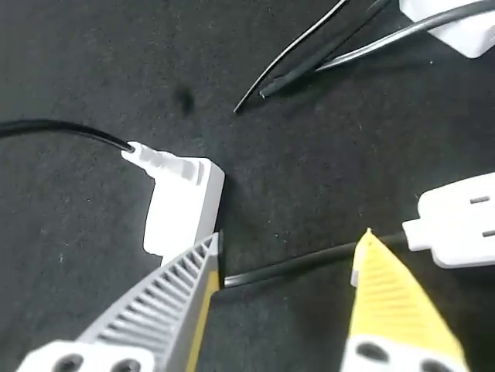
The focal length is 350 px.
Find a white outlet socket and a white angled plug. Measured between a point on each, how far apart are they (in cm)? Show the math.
White outlet socket: pixel (460, 225), depth ≈ 12.3 cm
White angled plug: pixel (182, 204), depth ≈ 16.4 cm
Gap across the image ≈ 10.4 cm
Depth gap = 16.4 - 12.3 = 4.1 cm
Total distance = √(gap across the image² + depth gap²) = √(10.4² + 4.1²) = 11.2 cm
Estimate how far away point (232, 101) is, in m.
0.20
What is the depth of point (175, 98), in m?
0.21
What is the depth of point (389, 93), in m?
0.17
